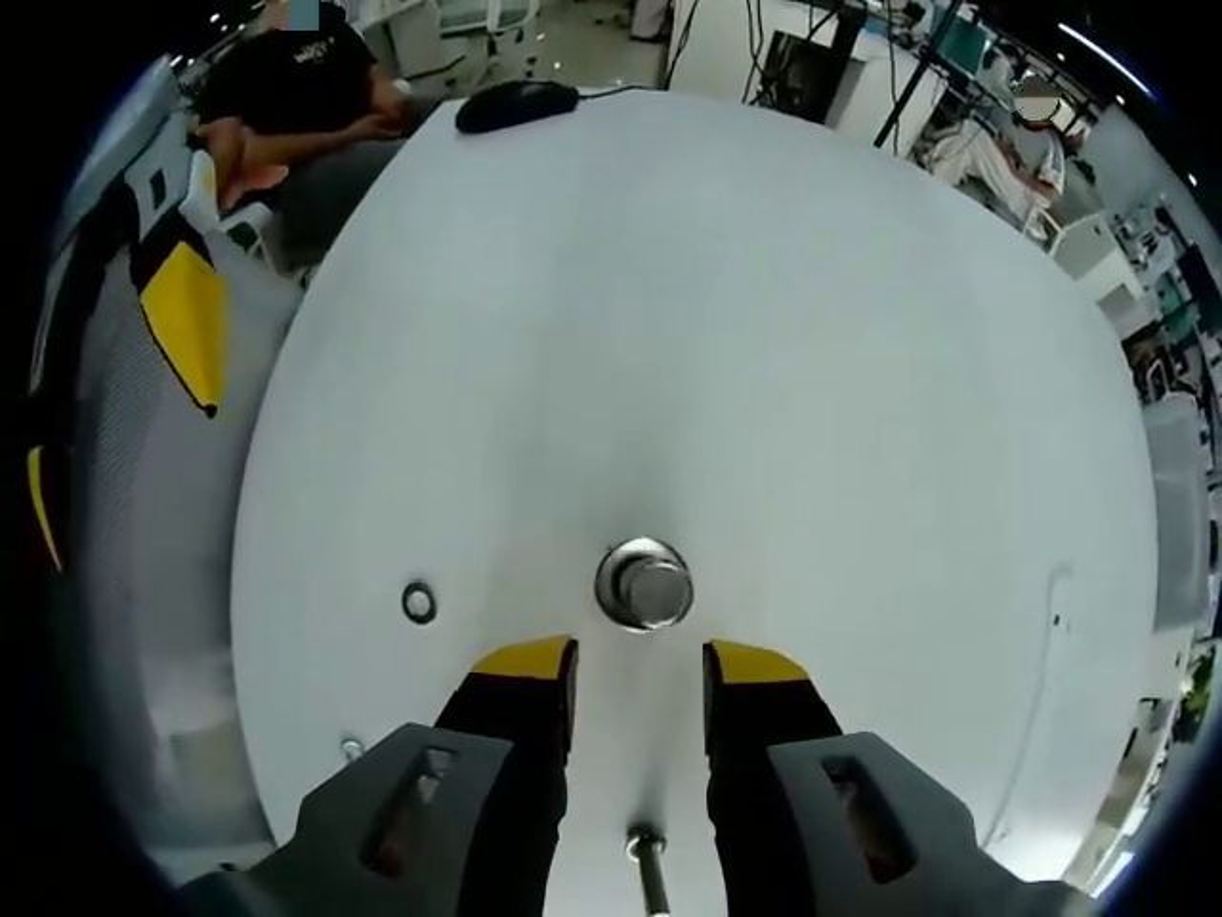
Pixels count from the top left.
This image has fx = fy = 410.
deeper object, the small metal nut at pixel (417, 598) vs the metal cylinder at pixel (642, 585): the small metal nut
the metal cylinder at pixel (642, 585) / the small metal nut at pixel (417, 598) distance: 11cm
